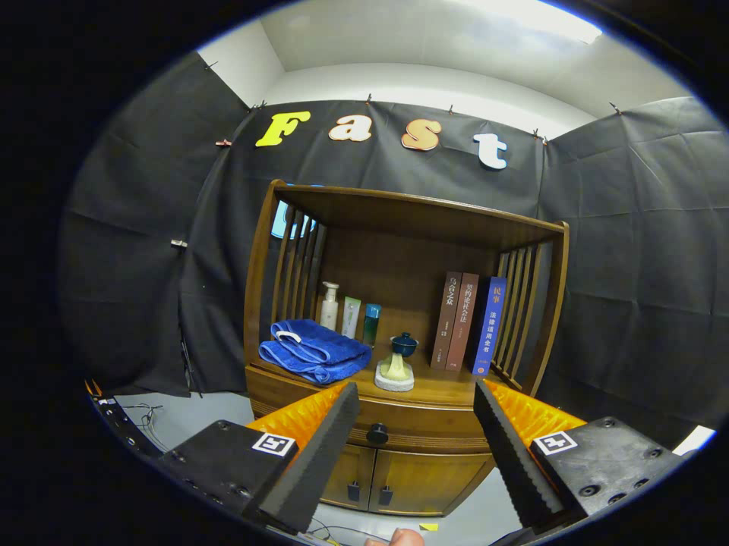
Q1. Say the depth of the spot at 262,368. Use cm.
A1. That's 41.9 cm.

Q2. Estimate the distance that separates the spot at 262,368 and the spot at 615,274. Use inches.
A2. Around 43.5 in.

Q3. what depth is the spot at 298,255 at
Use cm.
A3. 62.4 cm.

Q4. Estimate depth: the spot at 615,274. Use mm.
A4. Depth: 540 mm.

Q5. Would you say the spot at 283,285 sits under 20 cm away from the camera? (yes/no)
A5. No

